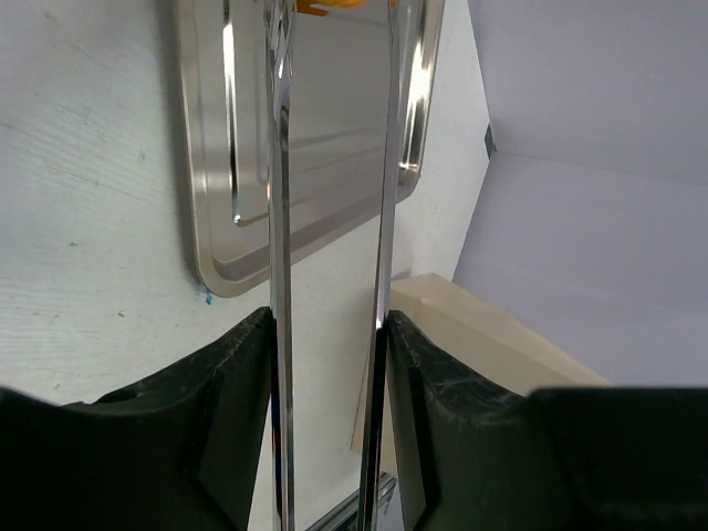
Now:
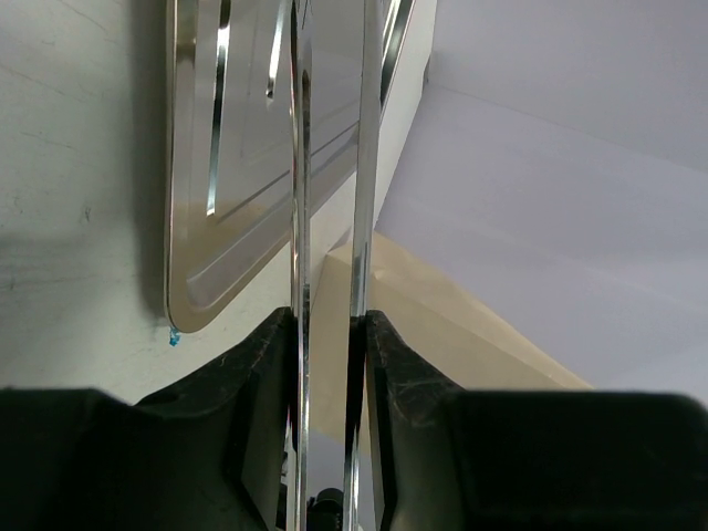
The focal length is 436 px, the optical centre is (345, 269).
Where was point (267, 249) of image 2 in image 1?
[295, 247]
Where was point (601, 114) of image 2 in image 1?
[677, 157]
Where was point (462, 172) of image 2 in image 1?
[537, 229]
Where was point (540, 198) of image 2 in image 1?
[625, 249]
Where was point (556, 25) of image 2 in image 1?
[595, 78]
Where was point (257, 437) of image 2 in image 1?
on the gripper
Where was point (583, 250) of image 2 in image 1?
[685, 302]
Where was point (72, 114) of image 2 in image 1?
[133, 106]
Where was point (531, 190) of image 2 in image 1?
[613, 242]
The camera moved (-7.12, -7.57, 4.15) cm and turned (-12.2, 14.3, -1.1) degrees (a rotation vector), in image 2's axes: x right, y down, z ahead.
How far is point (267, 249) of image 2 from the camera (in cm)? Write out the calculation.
Match in image 1: (295, 247)
Lens distortion: small
Corrected for the turn = (295, 247) rotated by (12.2, -14.3, 1.1) degrees = (176, 144)
Shift in y = 144 - 249 = -105 px
Pixels from centre = 144 - 269 = -125 px
Depth = (focal length * move down - pixels from centre * move ahead) / shift = (436 * (-7.57) - (-125) * 4.15) / (-105) = (-3300.52 - (-518.75)) / (-105) = -2781.77 / (-105) = 26.5 cm
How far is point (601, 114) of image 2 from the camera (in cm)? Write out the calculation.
Match in image 1: (677, 157)
Lens distortion: small
Corrected for the turn = (677, 157) rotated by (12.2, -14.3, 1.1) degrees = (549, 80)
Shift in x = 549 - 601 = -52 px
Pixels from centre = 549 - 345 = 204 px
Depth = (focal length * move right - pixels from centre * move ahead) / shift = (436 * (-7.12) - 204 * 4.15) / (-52) = (-3104.32 - 846.6) / (-52) = -3950.92 / (-52) = 76.0 cm
